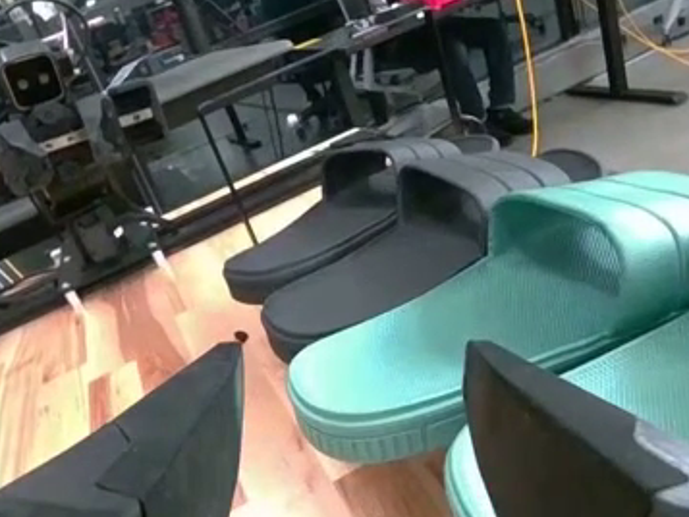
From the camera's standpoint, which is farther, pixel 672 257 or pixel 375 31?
pixel 375 31

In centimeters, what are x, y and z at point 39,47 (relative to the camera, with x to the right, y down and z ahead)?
(-26.1, -18.1, 51.4)

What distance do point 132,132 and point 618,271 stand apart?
449 mm

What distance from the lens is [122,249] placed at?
0.73 meters

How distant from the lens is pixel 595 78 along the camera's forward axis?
11.557ft

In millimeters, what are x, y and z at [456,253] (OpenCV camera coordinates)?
(62, -3, 356)

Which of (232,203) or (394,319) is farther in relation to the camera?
(232,203)

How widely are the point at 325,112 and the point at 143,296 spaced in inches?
111.82

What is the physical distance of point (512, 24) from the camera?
313.4 centimetres

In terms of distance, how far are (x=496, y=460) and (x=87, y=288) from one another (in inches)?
27.31

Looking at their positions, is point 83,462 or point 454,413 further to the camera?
point 454,413

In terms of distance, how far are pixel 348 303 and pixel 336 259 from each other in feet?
0.27

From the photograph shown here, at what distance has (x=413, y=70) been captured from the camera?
3.06m

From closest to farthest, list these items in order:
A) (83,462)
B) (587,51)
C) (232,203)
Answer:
(83,462), (232,203), (587,51)

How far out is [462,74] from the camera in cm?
305.7

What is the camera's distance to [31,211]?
94.3cm

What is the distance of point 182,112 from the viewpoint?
1030 mm

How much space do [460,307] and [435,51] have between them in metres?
2.87

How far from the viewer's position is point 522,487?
0.09 m

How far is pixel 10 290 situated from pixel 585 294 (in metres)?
0.73

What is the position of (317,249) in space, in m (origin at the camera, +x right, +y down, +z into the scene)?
(-0.019, -0.006, 0.420)

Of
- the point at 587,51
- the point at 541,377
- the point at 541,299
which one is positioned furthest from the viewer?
the point at 587,51

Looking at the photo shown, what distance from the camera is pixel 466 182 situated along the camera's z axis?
0.36 m
